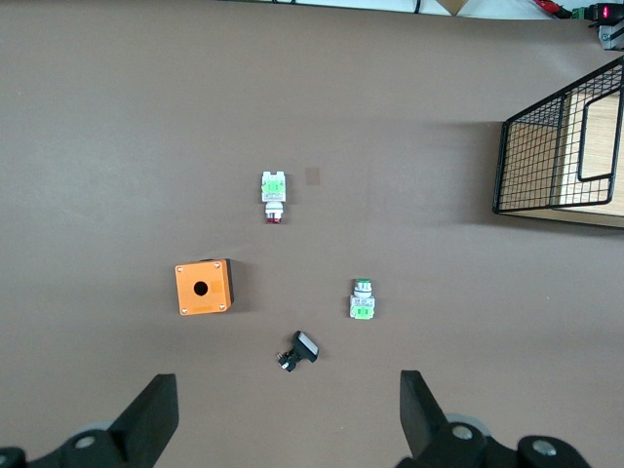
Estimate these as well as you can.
<question>left or right of the jaws: the orange box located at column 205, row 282
A. left
B. right</question>
<answer>A. left</answer>
<question>Question for the scene: gripper goes 30 cm ahead in its facing direction — is the orange box still beyond it?
A. Yes
B. No</question>
<answer>A. Yes</answer>
